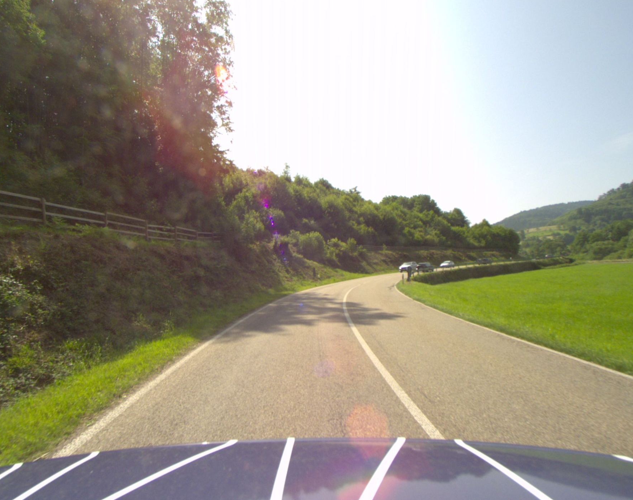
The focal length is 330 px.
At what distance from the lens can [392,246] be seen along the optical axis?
71688 mm

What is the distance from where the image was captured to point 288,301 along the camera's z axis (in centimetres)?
1734

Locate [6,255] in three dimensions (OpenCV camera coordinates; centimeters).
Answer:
(-737, 11, 721)

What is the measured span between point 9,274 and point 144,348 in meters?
3.38

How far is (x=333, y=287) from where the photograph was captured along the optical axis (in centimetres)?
2654

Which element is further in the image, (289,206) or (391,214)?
(391,214)

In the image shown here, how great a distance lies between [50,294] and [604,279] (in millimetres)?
48953

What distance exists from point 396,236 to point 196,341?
72.3m

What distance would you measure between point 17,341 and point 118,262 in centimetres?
526

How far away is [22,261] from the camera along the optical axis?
24.7 ft

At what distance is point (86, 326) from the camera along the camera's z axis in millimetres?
7363

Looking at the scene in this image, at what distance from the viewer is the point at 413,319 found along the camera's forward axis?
10.3 metres

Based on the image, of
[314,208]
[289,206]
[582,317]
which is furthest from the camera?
[314,208]

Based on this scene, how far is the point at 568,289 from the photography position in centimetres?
3287

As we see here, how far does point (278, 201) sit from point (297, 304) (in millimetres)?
47785

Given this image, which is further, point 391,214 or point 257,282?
point 391,214

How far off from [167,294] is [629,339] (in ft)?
49.9

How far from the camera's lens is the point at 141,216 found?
21.9m

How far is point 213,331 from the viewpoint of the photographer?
8843 mm

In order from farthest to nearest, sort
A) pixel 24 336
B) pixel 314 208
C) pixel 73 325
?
pixel 314 208
pixel 73 325
pixel 24 336

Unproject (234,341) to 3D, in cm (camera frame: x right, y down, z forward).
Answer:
(-202, 224, 769)

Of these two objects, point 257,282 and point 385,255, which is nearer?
point 257,282

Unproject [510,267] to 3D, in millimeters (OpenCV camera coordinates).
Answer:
(45441, 4393, 80847)
